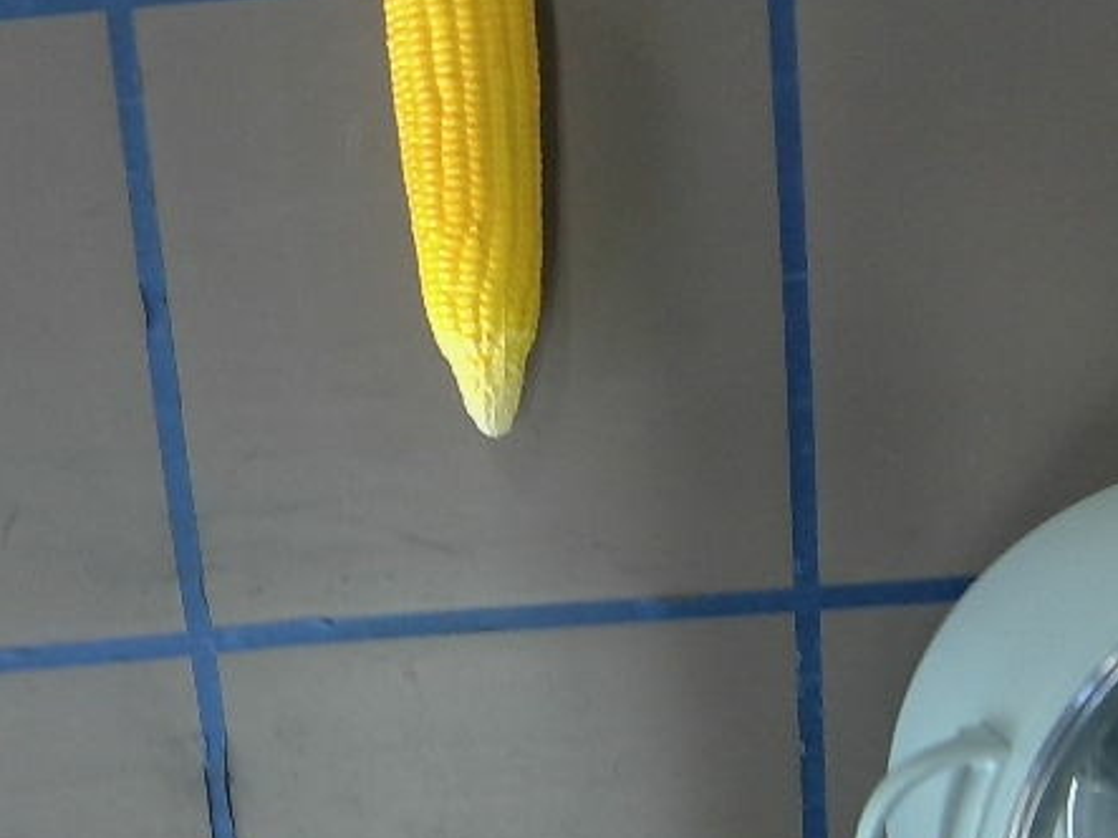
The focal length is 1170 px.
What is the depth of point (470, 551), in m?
0.454
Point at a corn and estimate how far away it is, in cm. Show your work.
Pixel: (463, 41)
Edge pixels: (411, 212), (542, 204)
Apparent size = sqrt((542 - 411)^2 + (212 - 204)^2) = 131 px
Physical size: about 4.5 cm
Distance = focal length * physical size / apparent size = 1170 * 4.5 / 131 = 40.2 cm
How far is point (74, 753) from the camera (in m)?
0.470
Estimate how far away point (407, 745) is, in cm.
46.7
